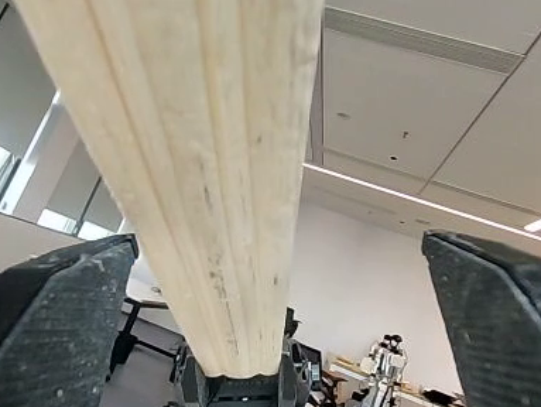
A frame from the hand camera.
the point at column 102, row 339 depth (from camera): 3.2 inches
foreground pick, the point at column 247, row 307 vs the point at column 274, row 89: the point at column 274, row 89
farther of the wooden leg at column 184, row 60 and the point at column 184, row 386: the point at column 184, row 386
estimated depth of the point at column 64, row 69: 2.7 inches
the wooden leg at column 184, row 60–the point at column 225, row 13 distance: 0.4 inches
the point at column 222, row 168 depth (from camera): 3.2 inches
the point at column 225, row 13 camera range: 2.5 inches
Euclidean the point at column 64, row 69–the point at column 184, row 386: 7.7 inches
